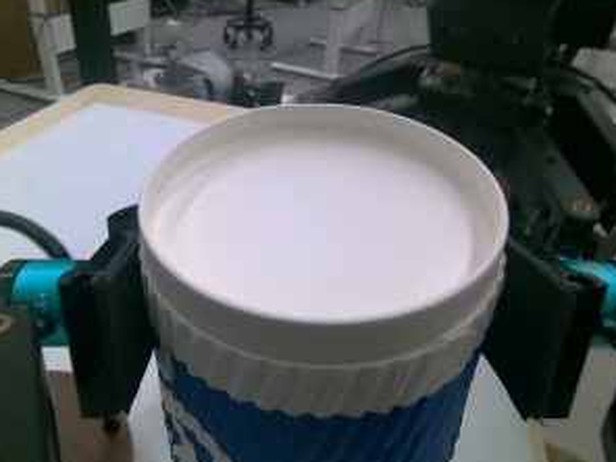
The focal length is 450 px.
Q: Relative to the camera, is the surface at column 306, row 38 farther off than the lid @ column 317, row 213? (yes/no)
A: yes
Q: Which is nearer to the camera, would you say: the surface at column 107, row 34 or the surface at column 259, row 452?
A: the surface at column 259, row 452
Q: Length of the straight line joining the lid @ column 317, row 213 and the surface at column 261, row 250? Use centimeters.
A: approx. 1.3 cm
Q: Find the distance between the surface at column 227, row 340 and the camera. Use centimeters.
A: approx. 6.3 cm
Q: How far back from the lens is the surface at column 261, row 250? Use centimeters.
A: approx. 7.3 cm
Q: Determine whether the surface at column 531, row 263 is positioned at a distance of less than 5 cm from the camera. (yes/no)
A: no
Q: What depth would a depth sensor at the camera report for the surface at column 190, row 200? Use centimeters.
A: approx. 8.1 cm
